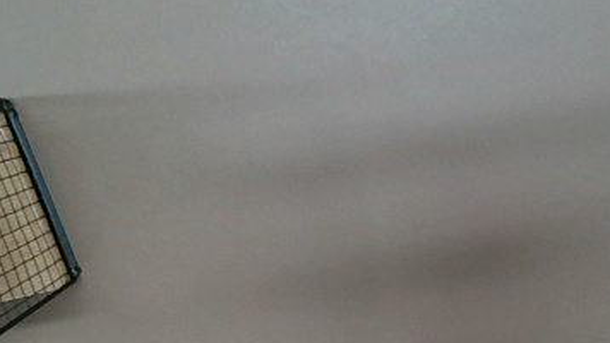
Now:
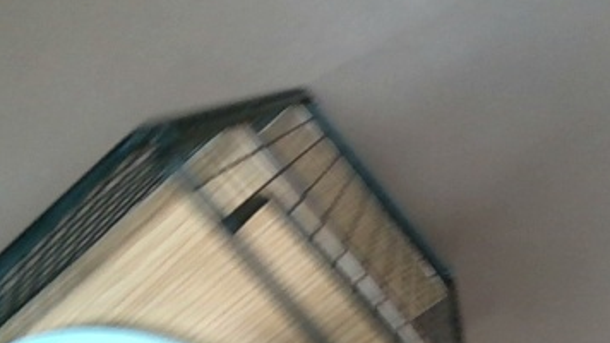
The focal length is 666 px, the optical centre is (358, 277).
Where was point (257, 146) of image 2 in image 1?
out of view
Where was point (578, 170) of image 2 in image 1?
[186, 240]
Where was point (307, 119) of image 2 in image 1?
[2, 124]
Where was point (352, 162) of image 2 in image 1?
[26, 163]
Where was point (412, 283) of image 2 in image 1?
[22, 269]
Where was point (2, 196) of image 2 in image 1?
out of view
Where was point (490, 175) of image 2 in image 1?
[126, 217]
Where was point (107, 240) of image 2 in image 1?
out of view
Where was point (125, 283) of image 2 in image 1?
out of view
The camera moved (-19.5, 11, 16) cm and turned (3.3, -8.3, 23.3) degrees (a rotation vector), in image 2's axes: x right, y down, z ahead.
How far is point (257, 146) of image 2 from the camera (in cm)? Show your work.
In image 1: out of view, so can't triangulate
Estimated depth ≈ 26.5 cm
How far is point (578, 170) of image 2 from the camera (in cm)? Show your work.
In image 1: (186, 240)
Lens distortion: small
Corrected for the turn = (186, 240) rotated by (-3.3, 8.3, -23.3) degrees = (290, 328)
Disparity in x = 290 - 578 = -288 px
Pixels from centre = 290 - 358 = -68 px
Depth = (focal length · move right - pixels from centre · move ahead) / disparity = (666 · (-19.5) - (-68) · 16) / (-288) = (-12987 - (-1088)) / (-288) = -11899 / (-288) = 41.3 cm
